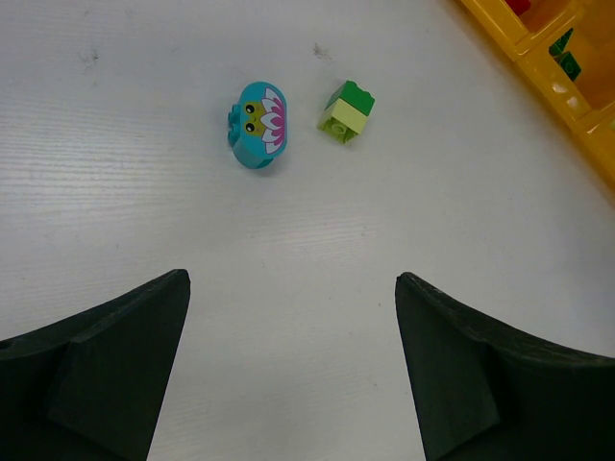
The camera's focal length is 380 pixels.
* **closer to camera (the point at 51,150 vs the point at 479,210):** The point at 51,150
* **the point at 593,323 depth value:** 464 mm
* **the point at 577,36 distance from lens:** 503 mm
